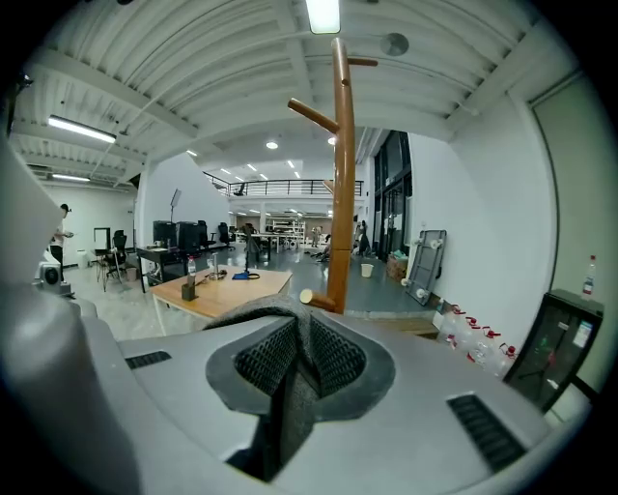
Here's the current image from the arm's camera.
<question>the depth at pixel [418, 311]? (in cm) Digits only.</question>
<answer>160.0</answer>
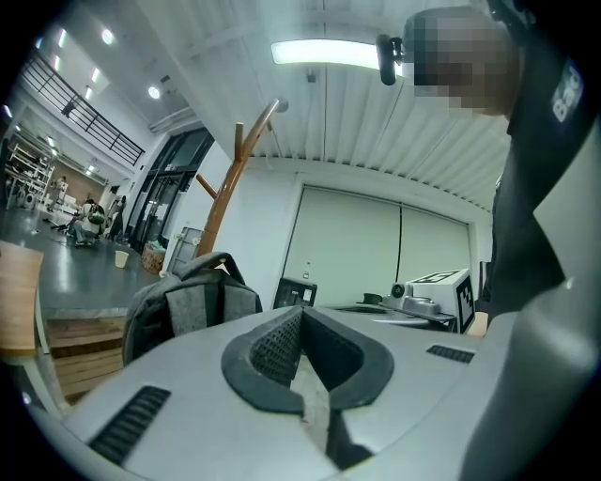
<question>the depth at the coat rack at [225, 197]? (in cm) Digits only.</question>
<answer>31.3</answer>
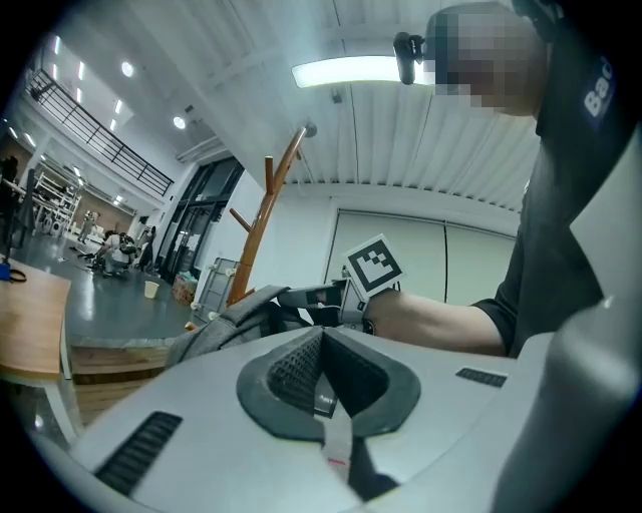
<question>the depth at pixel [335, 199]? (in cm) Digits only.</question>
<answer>229.1</answer>
